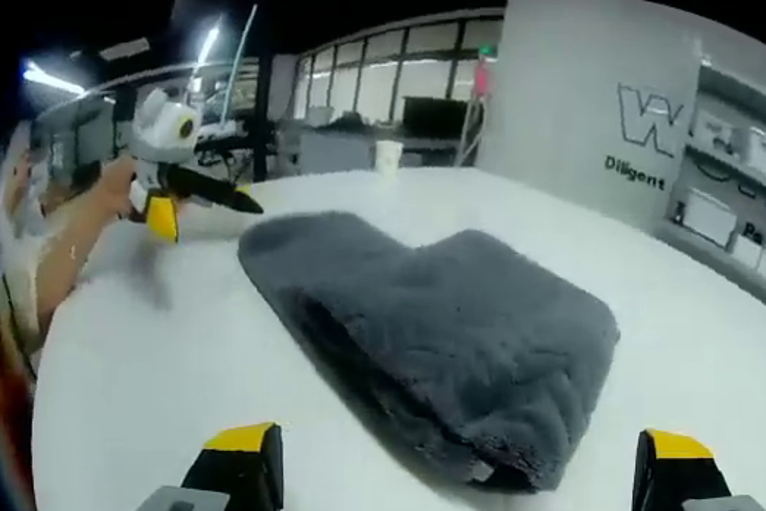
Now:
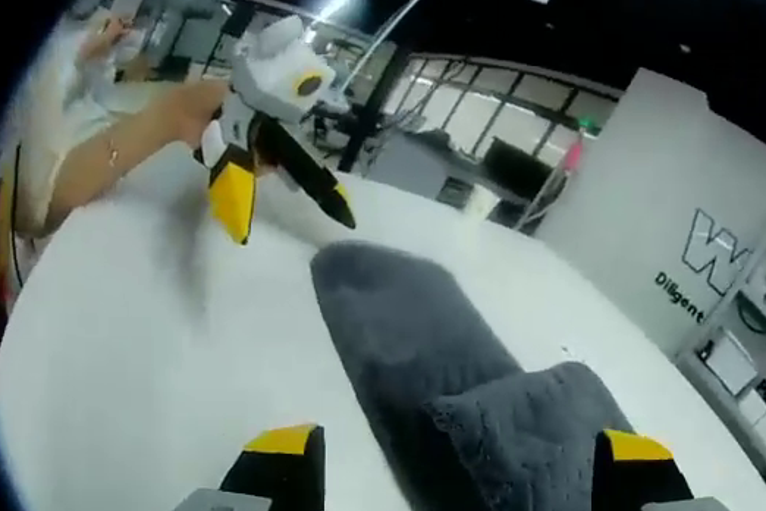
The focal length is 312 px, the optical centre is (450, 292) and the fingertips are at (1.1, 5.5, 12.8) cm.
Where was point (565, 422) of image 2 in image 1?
[453, 271]
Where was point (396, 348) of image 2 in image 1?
[307, 277]
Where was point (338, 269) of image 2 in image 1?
[256, 245]
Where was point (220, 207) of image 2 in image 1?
[155, 227]
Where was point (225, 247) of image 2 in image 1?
[175, 270]
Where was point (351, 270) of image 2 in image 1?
[265, 241]
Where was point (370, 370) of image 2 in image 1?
[287, 298]
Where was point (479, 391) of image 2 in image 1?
[359, 271]
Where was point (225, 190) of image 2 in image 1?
[155, 216]
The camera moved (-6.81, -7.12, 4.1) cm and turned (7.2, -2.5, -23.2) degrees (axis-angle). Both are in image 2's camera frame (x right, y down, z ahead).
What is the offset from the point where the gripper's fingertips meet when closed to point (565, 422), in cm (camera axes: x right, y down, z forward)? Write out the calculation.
Match in image 1: (453, 271)
Lens distortion: too large to triangulate
Depth ≈ 17.5 cm
Right of the camera ≈ 7.2 cm
Down from the camera ≈ 8.2 cm
From the fingertips = (right, down, depth) - fingertips = (7.2, 8.2, 17.5) - (1.1, 5.5, 12.8) = (6.1, 2.7, 4.7) cm
Between the fingers? no
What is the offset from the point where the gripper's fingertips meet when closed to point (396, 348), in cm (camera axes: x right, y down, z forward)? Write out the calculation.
Match in image 1: (307, 277)
Lens distortion: too large to triangulate
Depth ≈ 22.4 cm
Right of the camera ≈ -3.9 cm
Down from the camera ≈ 4.2 cm
From the fingertips = (right, down, depth) - fingertips = (-3.9, 4.2, 22.4) - (1.1, 5.5, 12.8) = (-5.0, -1.3, 9.6) cm
Between the fingers? no
